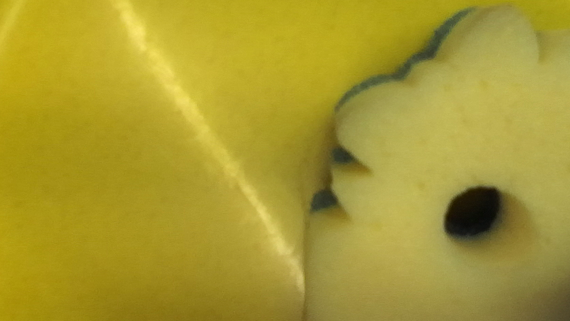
1. Depth to point (229, 156), please. Answer in inches. Just the number.
7
2. Depth to point (19, 282), please. Answer in inches. Just the number.
8
3. Depth to point (566, 63), please. Answer in inches. Just the number.
5
4. Depth to point (7, 12), please. Answer in inches. Just the number.
7
